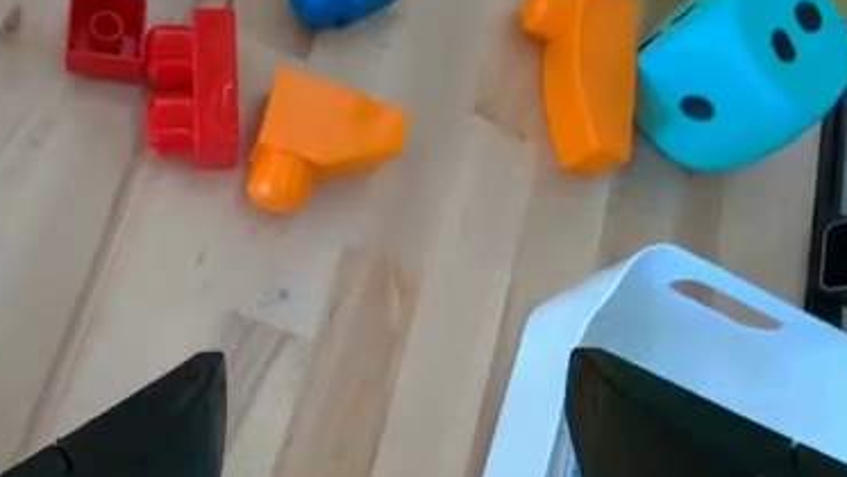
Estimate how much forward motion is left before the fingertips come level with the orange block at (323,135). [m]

0.220 metres

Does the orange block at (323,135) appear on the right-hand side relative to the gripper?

No

